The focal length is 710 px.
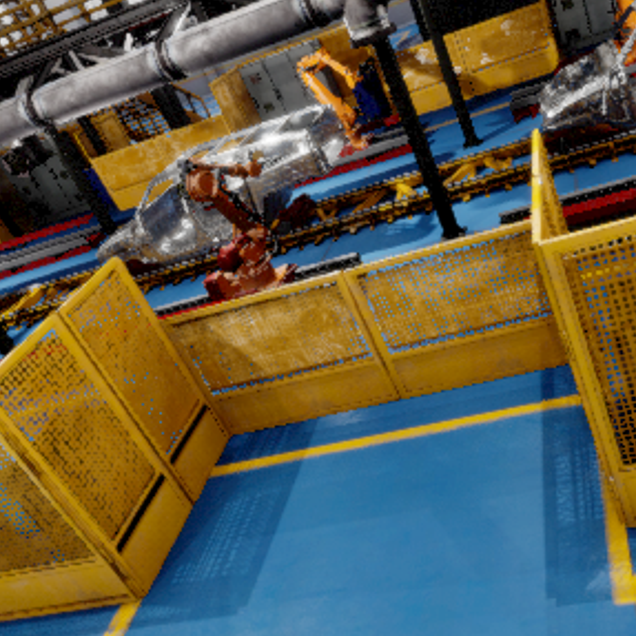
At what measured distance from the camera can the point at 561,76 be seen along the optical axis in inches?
426

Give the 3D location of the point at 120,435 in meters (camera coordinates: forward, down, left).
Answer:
(6.63, 1.01, 1.65)

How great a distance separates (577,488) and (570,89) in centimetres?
768

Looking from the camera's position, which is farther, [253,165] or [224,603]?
[253,165]

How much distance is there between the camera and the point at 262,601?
565 cm

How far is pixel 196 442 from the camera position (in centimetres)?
739

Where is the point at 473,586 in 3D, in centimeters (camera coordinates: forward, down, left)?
(482, 184, -109)

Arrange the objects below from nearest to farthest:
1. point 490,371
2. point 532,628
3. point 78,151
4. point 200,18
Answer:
point 532,628 → point 490,371 → point 200,18 → point 78,151

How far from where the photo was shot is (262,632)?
17.7ft

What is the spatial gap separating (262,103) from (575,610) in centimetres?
1654

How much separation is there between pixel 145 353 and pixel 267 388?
1.22 metres

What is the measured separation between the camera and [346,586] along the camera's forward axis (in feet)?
17.6

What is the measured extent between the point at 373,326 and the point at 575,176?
4995 millimetres

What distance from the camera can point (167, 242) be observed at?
44.4 ft

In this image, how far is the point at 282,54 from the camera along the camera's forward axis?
17947 mm

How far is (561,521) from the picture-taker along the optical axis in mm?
4902

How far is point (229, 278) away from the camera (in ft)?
32.2

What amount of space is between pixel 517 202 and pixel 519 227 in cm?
442

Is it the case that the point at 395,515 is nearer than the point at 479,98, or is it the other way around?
the point at 395,515

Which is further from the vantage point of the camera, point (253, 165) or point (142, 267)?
point (142, 267)

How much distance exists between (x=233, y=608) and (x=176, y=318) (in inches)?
109

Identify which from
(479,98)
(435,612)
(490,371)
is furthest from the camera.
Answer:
(479,98)

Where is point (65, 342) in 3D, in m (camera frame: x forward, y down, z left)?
(6.25, 0.19, 1.98)
